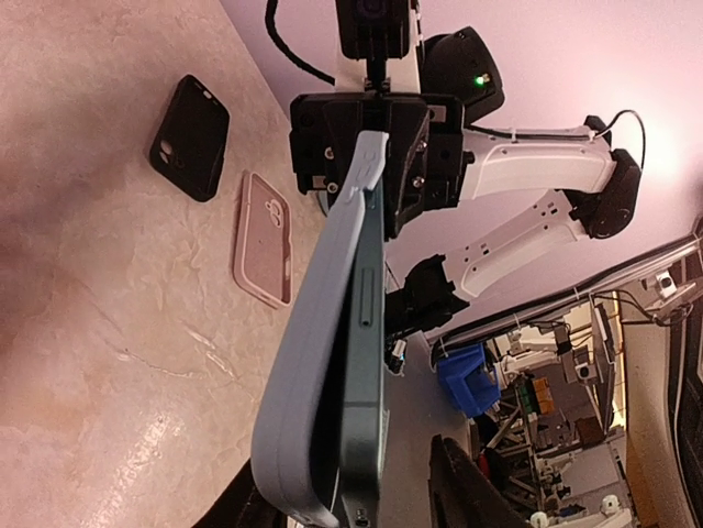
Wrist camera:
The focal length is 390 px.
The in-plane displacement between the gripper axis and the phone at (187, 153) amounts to 154 mm left and 35 mm up.
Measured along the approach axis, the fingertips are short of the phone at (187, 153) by 281 mm.
